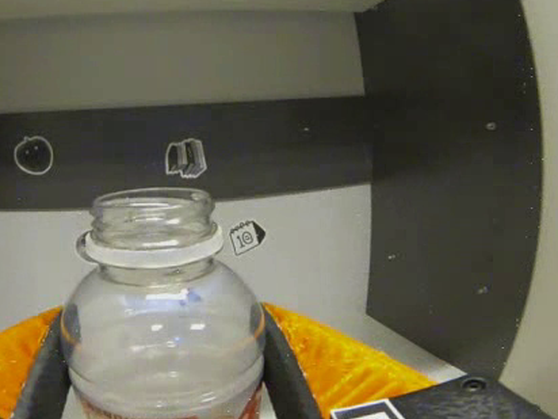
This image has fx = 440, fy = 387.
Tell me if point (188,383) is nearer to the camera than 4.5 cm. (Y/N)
N

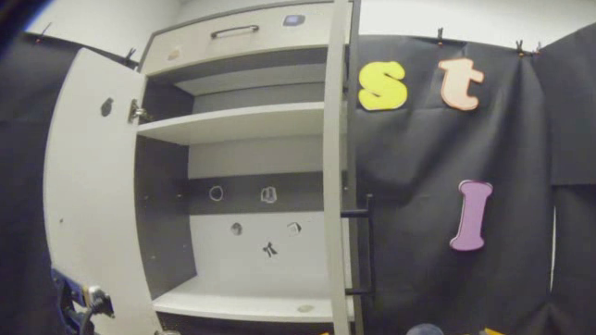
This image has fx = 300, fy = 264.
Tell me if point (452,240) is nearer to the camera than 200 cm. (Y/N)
Y

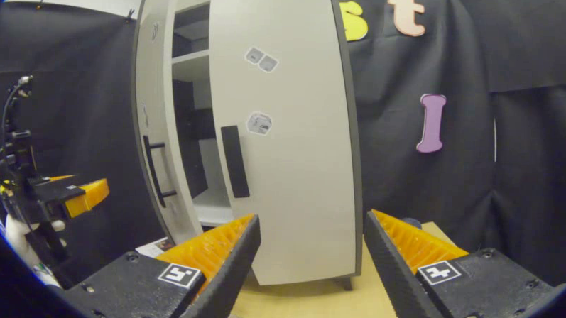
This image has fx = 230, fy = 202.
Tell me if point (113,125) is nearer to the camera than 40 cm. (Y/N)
N

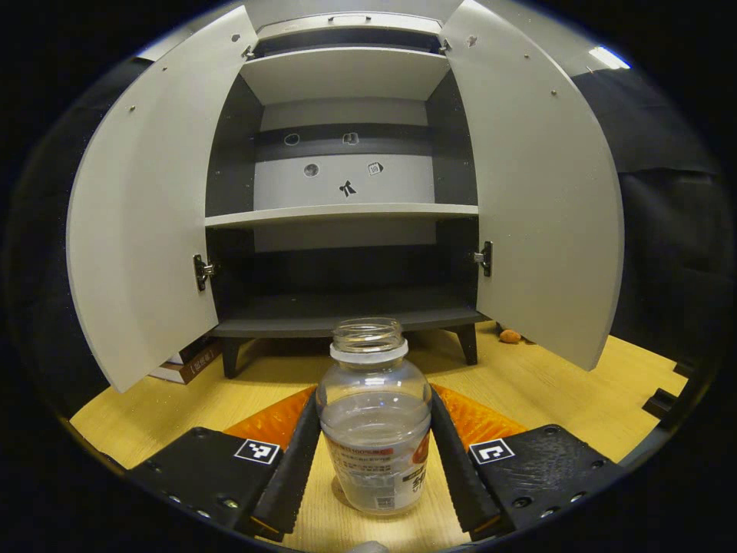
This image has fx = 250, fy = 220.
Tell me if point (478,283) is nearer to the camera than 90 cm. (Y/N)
Y

